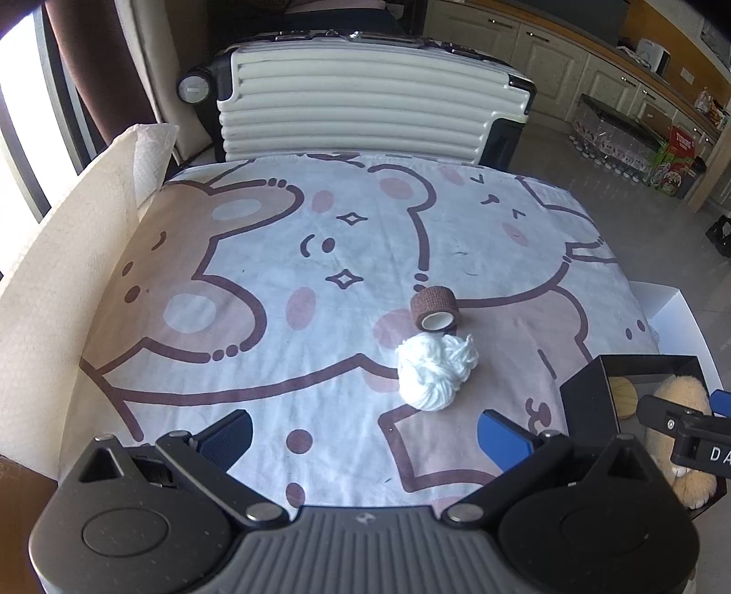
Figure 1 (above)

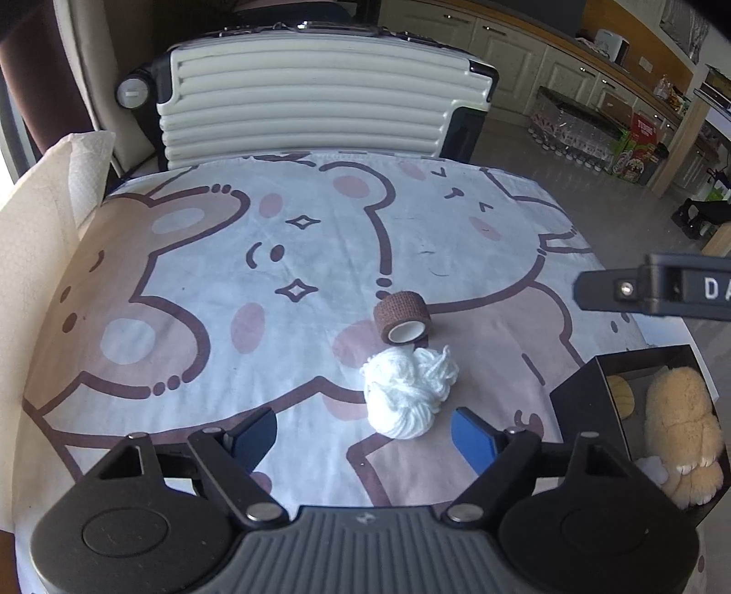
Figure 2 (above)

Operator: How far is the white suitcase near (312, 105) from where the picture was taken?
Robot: 38.1 cm
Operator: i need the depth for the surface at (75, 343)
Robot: 24.6 cm
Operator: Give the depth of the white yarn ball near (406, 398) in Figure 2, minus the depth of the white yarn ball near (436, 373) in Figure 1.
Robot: -4.4 cm
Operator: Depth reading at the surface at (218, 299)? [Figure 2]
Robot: 28.8 cm
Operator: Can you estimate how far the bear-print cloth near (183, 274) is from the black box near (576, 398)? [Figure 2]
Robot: 37.8 cm
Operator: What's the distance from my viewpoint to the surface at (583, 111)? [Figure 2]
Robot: 95.4 cm
